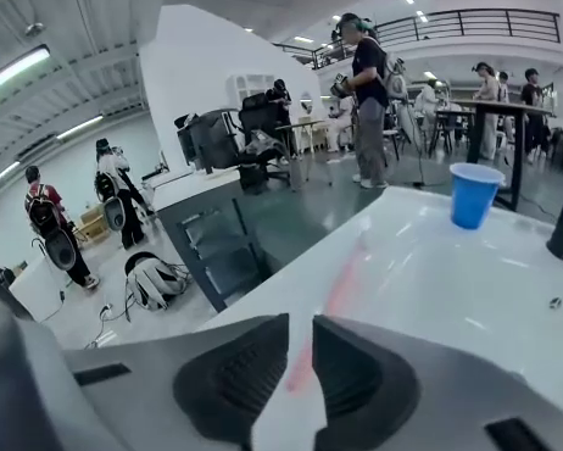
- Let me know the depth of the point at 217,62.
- 258.7 cm.
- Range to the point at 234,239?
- 101.2 cm.
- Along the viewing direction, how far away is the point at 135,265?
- 119.9 cm.
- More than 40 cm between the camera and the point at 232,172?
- Yes.
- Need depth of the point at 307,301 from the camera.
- 16.0 cm.
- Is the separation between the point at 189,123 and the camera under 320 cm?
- Yes.
